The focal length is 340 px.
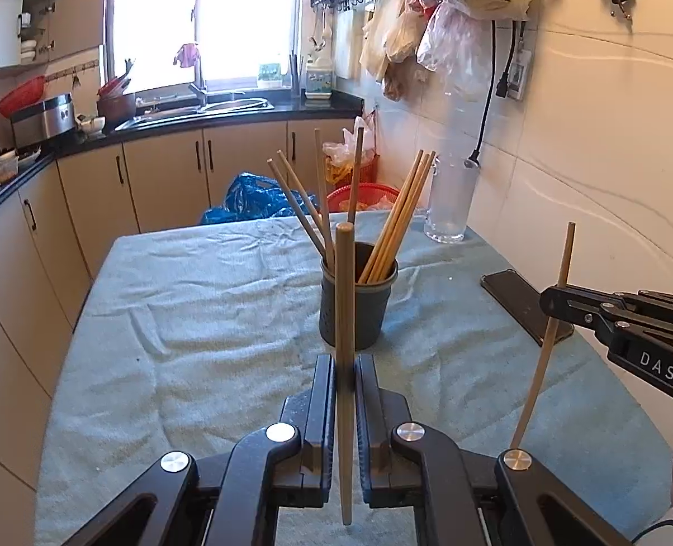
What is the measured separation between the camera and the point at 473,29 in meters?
0.610

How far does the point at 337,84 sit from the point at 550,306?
184.7 cm

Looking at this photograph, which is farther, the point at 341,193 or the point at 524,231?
the point at 341,193

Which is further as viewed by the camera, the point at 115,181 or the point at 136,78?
the point at 136,78

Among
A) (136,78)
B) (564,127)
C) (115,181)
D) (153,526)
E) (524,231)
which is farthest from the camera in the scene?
(136,78)

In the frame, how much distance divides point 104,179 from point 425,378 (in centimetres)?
154.1

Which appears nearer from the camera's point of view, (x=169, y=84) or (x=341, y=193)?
(x=341, y=193)

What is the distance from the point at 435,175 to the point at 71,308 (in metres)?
1.578

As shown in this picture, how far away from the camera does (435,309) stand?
0.464 meters

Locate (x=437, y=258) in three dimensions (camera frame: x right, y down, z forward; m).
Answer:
(0.175, -0.026, 0.575)

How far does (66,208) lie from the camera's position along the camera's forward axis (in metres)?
1.233

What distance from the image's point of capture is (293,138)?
1439mm

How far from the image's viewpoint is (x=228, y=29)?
1.543 metres

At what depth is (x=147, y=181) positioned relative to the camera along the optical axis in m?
1.330

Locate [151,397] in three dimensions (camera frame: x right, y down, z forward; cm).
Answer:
(-19.9, 13.2, 31.3)

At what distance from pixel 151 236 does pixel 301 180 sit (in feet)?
3.470

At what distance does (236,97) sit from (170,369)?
5.701 ft

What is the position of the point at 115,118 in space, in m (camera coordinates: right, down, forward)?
(-1.141, -0.793, 1.368)

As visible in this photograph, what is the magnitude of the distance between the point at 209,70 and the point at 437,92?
56.49 inches

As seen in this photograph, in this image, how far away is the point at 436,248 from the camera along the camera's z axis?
1.977ft

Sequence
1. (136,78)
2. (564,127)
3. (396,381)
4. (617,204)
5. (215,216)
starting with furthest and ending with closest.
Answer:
(136,78) > (215,216) > (564,127) > (617,204) > (396,381)

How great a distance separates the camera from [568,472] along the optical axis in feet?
0.816

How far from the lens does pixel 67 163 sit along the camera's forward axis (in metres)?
1.137
